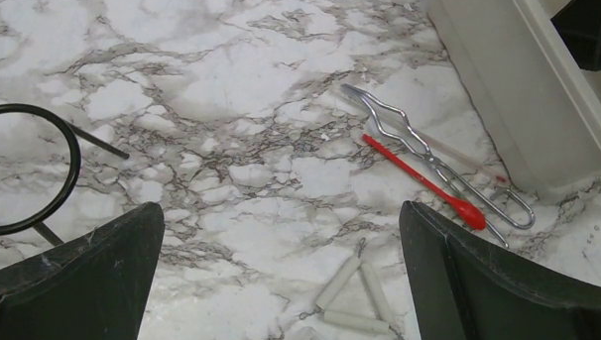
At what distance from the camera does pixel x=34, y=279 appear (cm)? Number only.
8
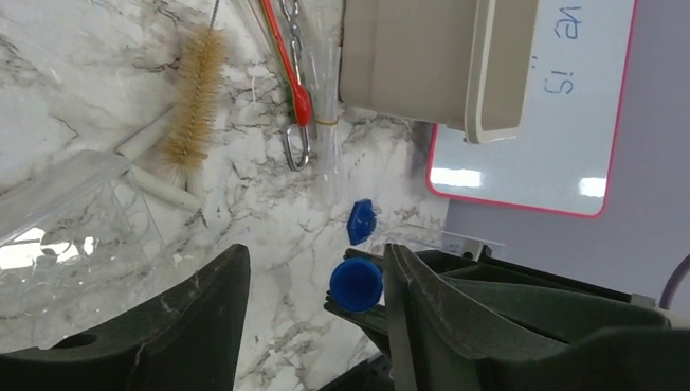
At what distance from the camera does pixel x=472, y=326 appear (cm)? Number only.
8
